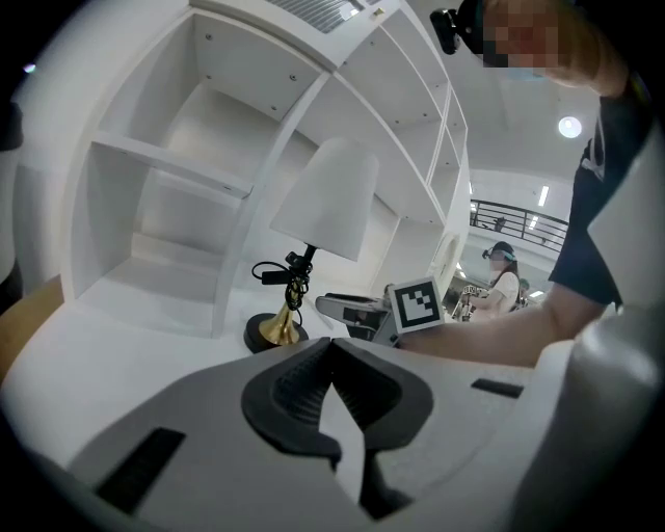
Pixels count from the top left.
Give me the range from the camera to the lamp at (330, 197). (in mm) 199mm
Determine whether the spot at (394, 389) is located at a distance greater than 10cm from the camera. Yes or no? No
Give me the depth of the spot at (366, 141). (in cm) 33.8cm
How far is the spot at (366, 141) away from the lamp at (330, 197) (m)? 0.281m
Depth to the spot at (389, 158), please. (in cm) 36.8cm
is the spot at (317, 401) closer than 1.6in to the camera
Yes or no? No
